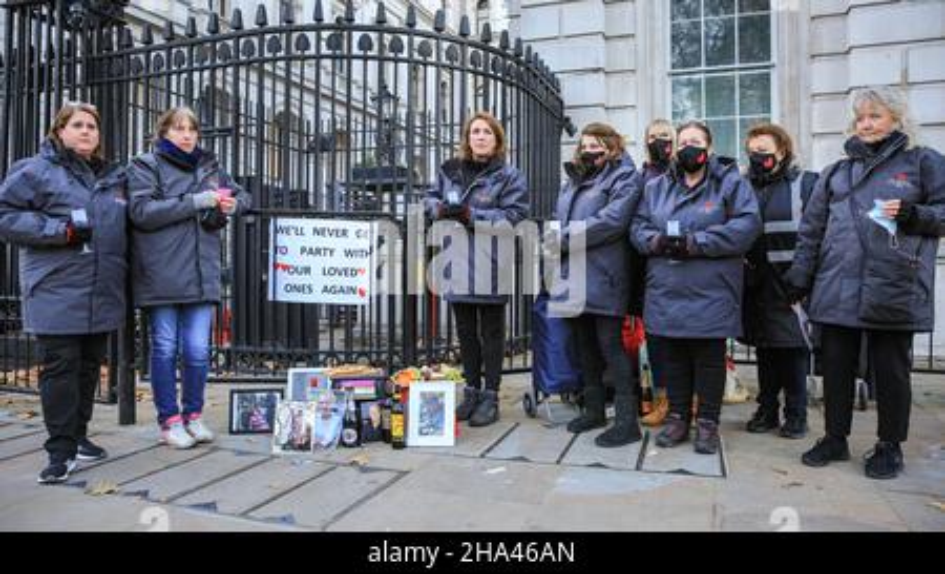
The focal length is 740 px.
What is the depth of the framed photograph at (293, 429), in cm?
435.5
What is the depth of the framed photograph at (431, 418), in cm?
447.7
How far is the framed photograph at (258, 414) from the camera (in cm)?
478.9
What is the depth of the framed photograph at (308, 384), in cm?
457.8
